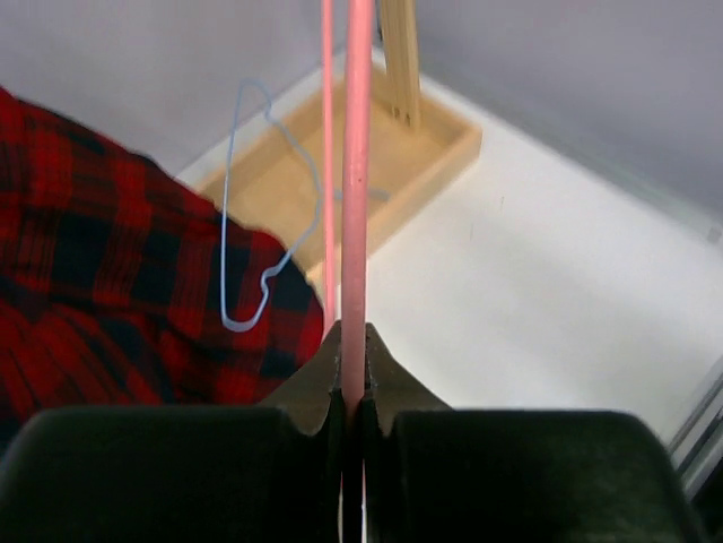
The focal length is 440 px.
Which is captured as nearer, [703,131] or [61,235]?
[61,235]

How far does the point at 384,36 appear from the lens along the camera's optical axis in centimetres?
53.8

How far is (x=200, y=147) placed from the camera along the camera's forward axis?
2.259 ft

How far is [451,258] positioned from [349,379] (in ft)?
1.575

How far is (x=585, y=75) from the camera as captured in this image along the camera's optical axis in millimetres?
573

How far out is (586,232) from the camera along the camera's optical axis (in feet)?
1.796

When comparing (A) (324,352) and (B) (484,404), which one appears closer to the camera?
(A) (324,352)

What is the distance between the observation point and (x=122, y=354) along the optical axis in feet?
1.054

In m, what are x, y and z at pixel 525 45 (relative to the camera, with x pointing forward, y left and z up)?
(0.609, -0.227, 0.320)

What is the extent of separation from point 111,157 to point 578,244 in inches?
20.94

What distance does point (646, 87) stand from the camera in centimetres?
52.7

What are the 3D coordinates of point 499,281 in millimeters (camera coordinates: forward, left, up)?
(535, -166, -7)

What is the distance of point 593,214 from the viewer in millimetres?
557

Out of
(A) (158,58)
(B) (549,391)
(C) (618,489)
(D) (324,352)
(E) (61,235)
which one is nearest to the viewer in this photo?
(C) (618,489)

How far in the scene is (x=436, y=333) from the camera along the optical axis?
1.699 ft

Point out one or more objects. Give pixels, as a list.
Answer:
- pink wire hanger (356,170)

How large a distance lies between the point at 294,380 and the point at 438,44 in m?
0.767

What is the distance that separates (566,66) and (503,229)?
9.44 inches
